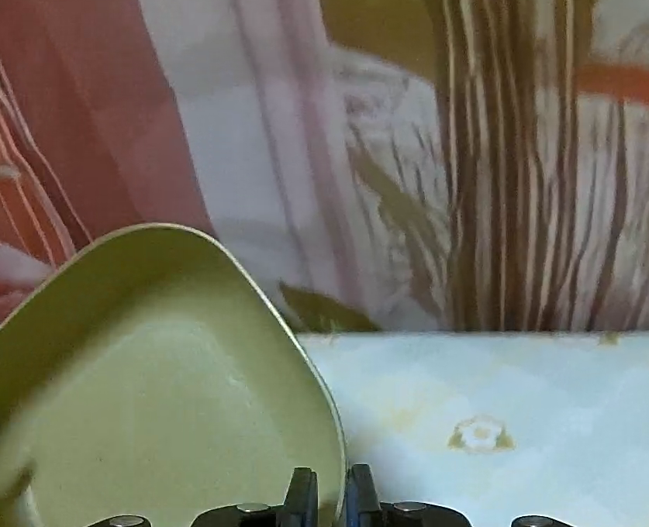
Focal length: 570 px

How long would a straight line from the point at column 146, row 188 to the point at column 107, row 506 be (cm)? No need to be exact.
23cm
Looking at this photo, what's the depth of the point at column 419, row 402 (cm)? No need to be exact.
25cm
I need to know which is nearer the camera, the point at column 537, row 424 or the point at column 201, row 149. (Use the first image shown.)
the point at column 537, row 424
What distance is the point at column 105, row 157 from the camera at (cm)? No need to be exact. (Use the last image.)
34cm
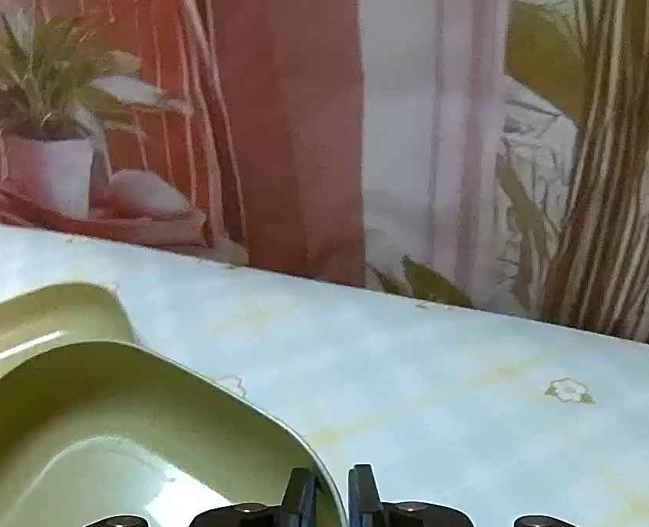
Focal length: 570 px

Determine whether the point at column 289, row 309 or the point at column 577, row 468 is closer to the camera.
the point at column 577, row 468
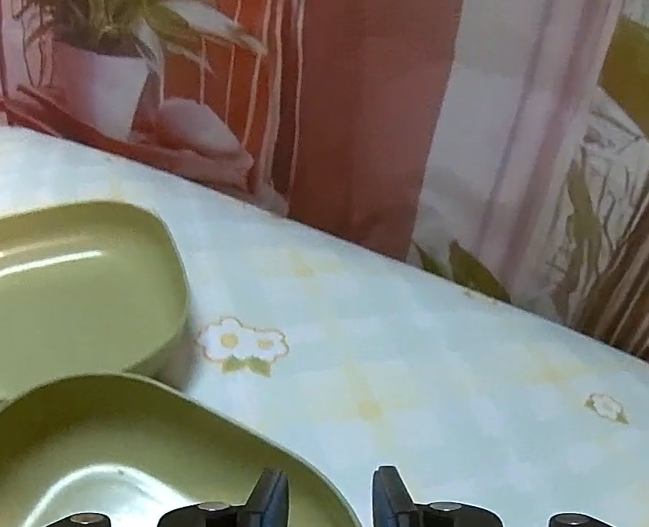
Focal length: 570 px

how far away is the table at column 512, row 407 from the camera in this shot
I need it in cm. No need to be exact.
27cm
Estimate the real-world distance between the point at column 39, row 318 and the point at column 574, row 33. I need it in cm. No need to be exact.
34cm
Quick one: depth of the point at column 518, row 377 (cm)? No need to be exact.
29cm
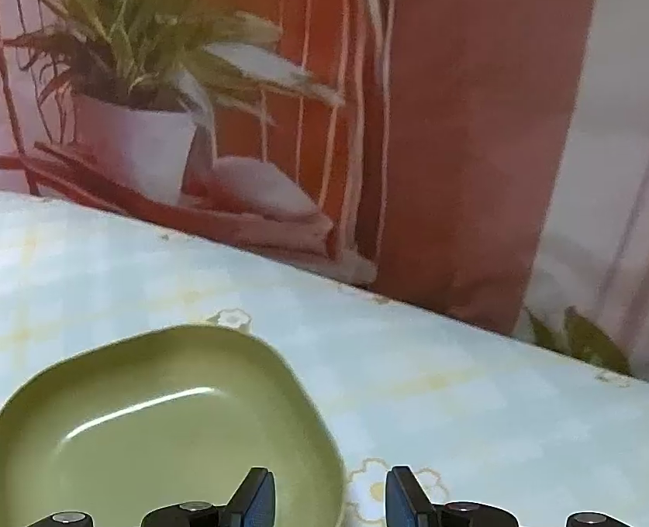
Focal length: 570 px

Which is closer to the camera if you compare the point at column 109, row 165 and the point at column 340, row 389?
the point at column 340, row 389
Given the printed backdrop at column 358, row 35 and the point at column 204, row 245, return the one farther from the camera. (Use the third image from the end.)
the point at column 204, row 245
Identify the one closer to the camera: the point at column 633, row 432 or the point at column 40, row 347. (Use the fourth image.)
the point at column 633, row 432
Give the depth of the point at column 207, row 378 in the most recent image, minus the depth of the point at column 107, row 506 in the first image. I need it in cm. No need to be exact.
12cm
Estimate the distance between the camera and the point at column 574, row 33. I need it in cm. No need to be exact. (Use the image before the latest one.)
30cm
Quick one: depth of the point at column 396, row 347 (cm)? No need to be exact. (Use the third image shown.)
30cm
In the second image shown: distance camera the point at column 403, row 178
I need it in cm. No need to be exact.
39cm
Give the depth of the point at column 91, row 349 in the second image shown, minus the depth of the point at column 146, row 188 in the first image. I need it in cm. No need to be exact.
-18cm
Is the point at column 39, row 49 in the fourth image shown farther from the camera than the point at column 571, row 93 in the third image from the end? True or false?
true
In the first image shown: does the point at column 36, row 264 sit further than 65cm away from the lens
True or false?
false
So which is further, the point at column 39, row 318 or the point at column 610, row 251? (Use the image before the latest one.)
the point at column 610, row 251
